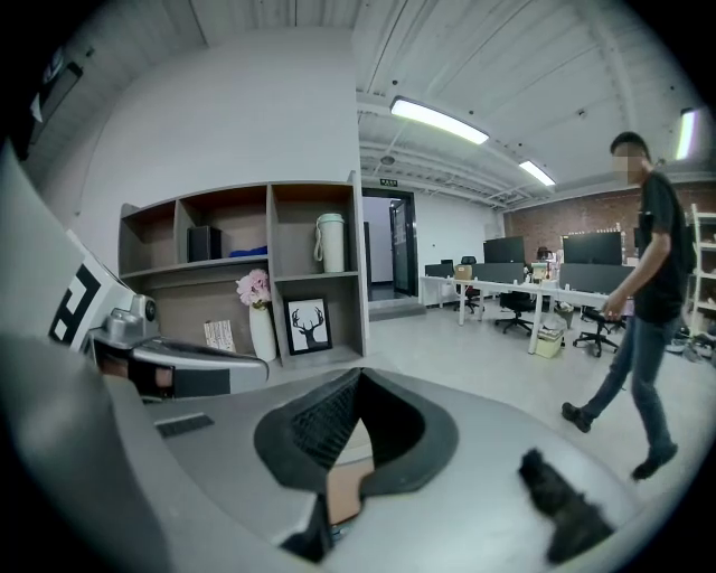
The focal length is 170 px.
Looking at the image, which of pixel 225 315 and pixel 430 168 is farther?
pixel 430 168

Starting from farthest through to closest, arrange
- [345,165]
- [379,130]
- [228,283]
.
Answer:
[379,130] → [345,165] → [228,283]

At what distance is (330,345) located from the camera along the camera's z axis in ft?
1.948

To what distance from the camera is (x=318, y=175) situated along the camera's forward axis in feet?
1.802

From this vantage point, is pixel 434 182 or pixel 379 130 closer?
pixel 379 130

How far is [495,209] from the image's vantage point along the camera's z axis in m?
3.783

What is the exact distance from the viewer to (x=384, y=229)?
4040 mm

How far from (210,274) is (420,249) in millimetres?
3692

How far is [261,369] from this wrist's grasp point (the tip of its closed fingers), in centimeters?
7.8

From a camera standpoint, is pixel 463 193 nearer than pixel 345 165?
No

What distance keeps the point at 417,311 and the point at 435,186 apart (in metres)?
2.711

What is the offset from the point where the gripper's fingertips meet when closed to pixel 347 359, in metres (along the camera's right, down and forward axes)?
(-0.041, 0.183, 0.408)

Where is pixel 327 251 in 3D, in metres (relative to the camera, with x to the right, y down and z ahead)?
(-0.111, -0.111, 0.524)

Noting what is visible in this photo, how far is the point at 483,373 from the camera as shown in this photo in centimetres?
127.4

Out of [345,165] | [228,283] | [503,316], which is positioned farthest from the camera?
[503,316]

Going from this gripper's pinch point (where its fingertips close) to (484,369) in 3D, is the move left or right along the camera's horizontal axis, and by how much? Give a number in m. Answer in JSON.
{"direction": "right", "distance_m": 1.185}

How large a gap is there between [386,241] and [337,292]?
3.713 metres

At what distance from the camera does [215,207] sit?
0.450m

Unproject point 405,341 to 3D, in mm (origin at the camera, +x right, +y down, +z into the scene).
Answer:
(579, 745, 2164)

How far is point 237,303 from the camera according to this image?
0.523m

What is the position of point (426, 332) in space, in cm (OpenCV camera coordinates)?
(96.4, 69.8, 238.9)

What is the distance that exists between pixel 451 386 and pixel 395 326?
1596 millimetres

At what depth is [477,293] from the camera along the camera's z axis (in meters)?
3.058

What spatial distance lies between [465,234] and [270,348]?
14.935ft

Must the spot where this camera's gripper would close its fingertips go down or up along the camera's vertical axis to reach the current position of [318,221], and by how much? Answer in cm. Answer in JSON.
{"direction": "up", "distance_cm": 26.3}

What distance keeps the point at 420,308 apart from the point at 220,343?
331.7cm

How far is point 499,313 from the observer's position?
109.69 inches
